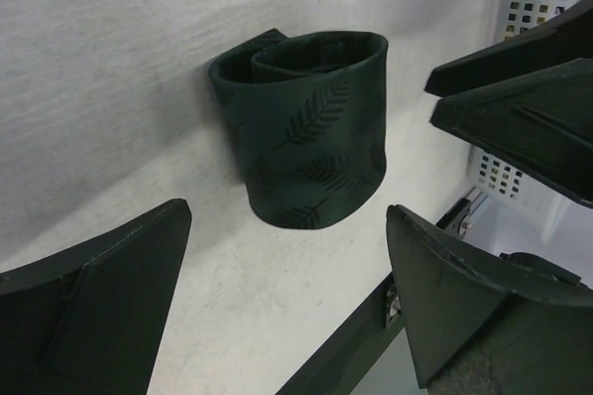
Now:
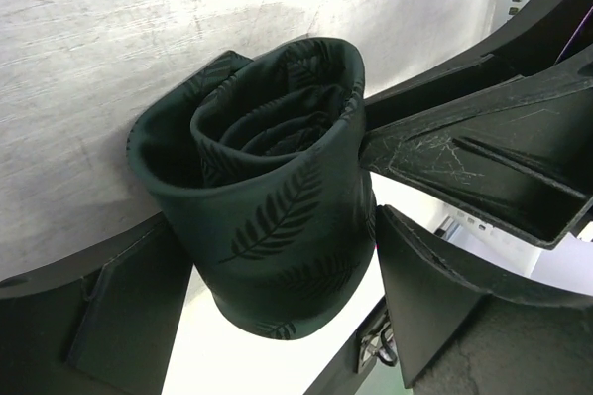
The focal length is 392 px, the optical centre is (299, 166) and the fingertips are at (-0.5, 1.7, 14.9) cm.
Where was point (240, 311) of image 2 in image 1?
[277, 199]
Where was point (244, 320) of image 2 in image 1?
[278, 209]
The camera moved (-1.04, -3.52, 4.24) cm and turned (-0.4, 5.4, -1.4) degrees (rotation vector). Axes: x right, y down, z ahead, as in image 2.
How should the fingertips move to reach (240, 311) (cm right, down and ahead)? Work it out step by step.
Match in image 1: (277, 199)
Lens distortion: small
Without the rotation = (277, 199) rotated by (0.4, -5.4, 1.4) degrees = (239, 196)
Parallax in y = 196 - 311 = -115 px
Pixels from centre = 196 - 166 = 30 px
Depth = (focal length * move down - pixels from centre * move ahead) / parallax = (392 * (-3.52) - 30 * 4.24) / (-115) = (-1379.84 - 127.2) / (-115) = -1507.04 / (-115) = 13.1 cm
Right of the camera = (x - centre x) * depth / focal length = (240 - 299) * 13.1 / 392 = -2.0 cm
Down from the camera = (y - centre y) * depth / focal length = (311 - 166) * 13.1 / 392 = 4.8 cm
Offset = (right, down, depth) - fingertips = (-2.0, 4.8, 13.1) - (-0.5, 1.7, 14.9) = (-1.5, 3.1, -1.8) cm
Between the fingers? maybe
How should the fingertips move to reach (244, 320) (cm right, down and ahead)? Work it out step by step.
Match in image 1: (278, 209)
Lens distortion: small
Without the rotation = (278, 209) rotated by (0.4, -5.4, 1.4) degrees = (240, 206)
Parallax in y = 206 - 320 = -114 px
Pixels from centre = 206 - 166 = 40 px
Depth = (focal length * move down - pixels from centre * move ahead) / parallax = (392 * (-3.52) - 40 * 4.24) / (-114) = (-1379.84 - 169.6) / (-114) = -1549.44 / (-114) = 13.6 cm
Right of the camera = (x - centre x) * depth / focal length = (244 - 299) * 13.6 / 392 = -1.9 cm
Down from the camera = (y - centre y) * depth / focal length = (320 - 166) * 13.6 / 392 = 5.3 cm
Offset = (right, down, depth) - fingertips = (-1.9, 5.3, 13.6) - (-0.5, 1.7, 14.9) = (-1.4, 3.6, -1.3) cm
Between the fingers? maybe
